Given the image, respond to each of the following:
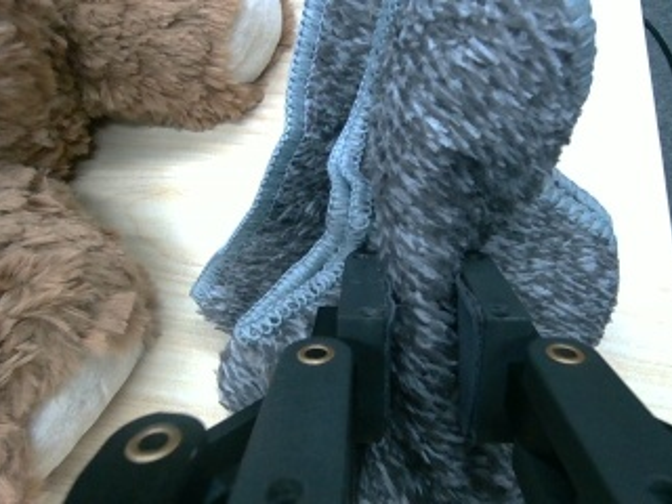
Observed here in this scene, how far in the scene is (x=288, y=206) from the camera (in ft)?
0.43

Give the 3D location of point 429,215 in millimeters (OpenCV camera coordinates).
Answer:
(17, -7, 82)

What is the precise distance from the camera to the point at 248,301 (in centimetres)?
15.0

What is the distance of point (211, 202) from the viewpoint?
0.19 metres

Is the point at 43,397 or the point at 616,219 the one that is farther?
the point at 616,219

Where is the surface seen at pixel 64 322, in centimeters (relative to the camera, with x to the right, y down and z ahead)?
(-8.0, 2.1, 14.2)

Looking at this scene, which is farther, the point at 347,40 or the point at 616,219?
the point at 616,219

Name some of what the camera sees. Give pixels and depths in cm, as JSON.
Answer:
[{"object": "cloth", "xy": [456, 127], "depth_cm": 7.5}]

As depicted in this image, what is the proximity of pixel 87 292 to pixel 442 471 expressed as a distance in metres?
0.12

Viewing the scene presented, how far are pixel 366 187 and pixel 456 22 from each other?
0.04 metres

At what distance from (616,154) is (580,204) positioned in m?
0.11

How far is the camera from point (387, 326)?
75 mm

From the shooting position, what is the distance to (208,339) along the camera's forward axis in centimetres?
16.7

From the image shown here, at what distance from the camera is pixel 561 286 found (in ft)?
0.31

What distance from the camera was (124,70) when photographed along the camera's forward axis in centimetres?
18.7

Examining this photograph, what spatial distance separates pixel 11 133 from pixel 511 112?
0.581 feet

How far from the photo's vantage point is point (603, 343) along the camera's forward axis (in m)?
0.15

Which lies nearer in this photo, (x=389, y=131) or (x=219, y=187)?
(x=389, y=131)
